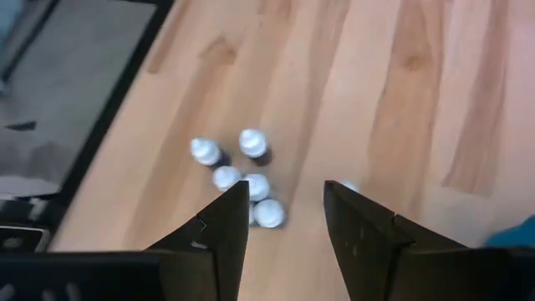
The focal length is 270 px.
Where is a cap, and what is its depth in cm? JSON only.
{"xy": [270, 216], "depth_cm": 16.8}
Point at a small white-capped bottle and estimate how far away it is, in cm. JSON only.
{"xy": [209, 155], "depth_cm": 19.2}
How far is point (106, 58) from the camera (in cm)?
29.3
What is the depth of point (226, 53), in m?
0.264
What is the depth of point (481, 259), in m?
0.039
